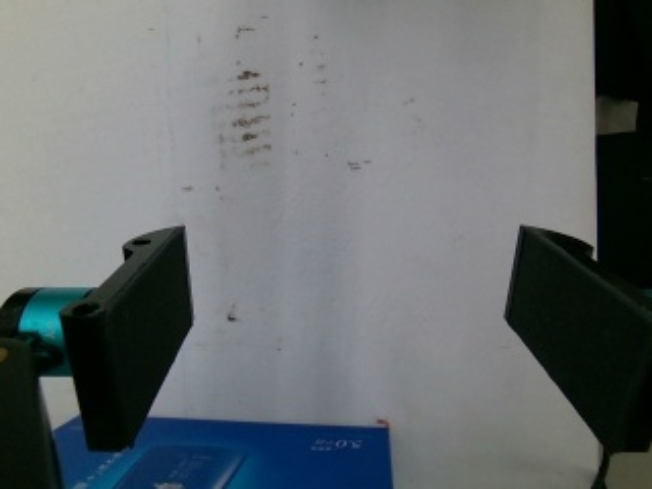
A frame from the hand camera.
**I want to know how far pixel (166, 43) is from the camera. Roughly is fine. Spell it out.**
Three hundred thirty-two millimetres.

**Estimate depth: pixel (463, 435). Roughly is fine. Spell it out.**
Three hundred twenty-two millimetres.

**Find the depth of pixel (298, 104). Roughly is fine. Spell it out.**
Three hundred twenty-three millimetres.

